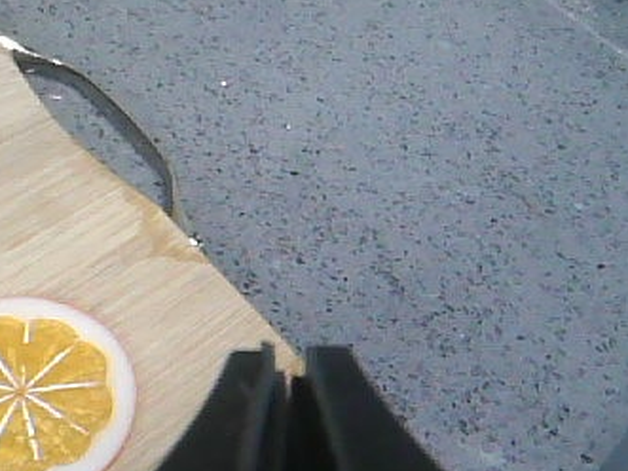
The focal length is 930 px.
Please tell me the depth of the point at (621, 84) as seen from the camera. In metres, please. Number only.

0.390

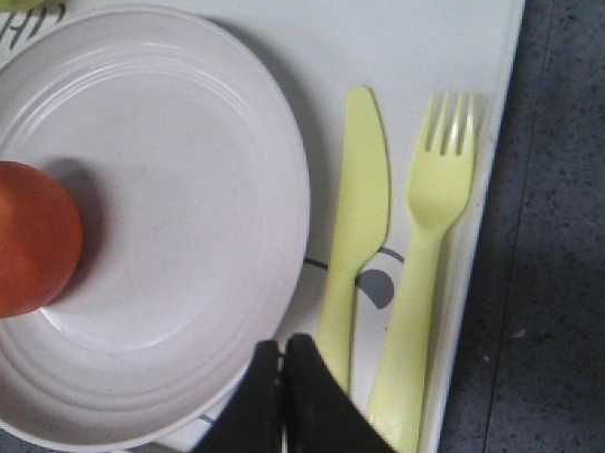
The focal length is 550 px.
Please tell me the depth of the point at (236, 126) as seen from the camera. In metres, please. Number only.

0.257

